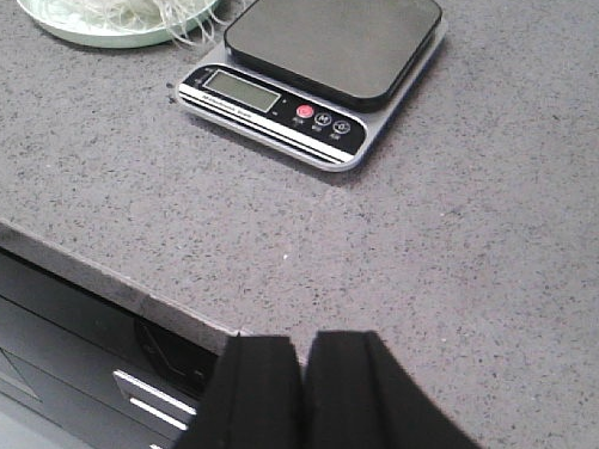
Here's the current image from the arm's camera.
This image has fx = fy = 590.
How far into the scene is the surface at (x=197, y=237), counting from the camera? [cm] Around 37.2 cm
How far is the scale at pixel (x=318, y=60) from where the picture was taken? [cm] Around 42.9 cm
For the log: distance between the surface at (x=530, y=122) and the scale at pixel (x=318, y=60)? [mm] Around 169 mm
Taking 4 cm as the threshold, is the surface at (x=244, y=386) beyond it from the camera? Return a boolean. True
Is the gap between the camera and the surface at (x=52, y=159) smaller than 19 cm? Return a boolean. False
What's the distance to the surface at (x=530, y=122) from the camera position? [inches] Around 17.9 in
